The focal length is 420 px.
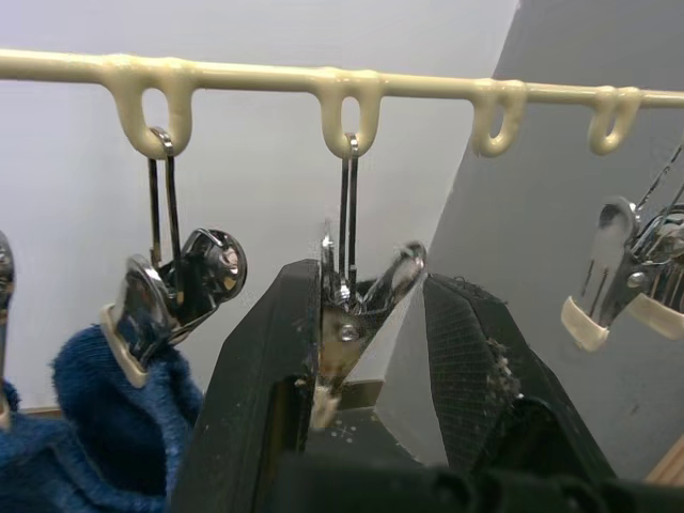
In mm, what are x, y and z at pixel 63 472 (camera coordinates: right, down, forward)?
(-95, 74, 142)

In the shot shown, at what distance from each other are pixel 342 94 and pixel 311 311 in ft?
0.22

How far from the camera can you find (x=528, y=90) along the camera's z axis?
0.14 meters

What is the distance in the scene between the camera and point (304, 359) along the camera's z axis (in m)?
0.07

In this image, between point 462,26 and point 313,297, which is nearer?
point 313,297

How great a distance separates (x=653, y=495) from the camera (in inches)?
1.98

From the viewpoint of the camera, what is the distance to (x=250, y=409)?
0.200 ft

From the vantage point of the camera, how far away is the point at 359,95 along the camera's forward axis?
0.12 m

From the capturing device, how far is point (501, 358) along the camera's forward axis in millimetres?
70

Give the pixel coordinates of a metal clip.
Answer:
(347, 322)

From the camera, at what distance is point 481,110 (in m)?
0.14

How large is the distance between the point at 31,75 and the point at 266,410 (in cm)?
9.1

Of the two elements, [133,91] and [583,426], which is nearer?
[583,426]

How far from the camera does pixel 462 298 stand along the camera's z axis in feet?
0.28

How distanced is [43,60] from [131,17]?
16.59 inches

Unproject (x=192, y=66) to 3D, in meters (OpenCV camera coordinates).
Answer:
(-0.040, -0.051, 0.112)

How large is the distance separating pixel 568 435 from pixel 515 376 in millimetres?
11
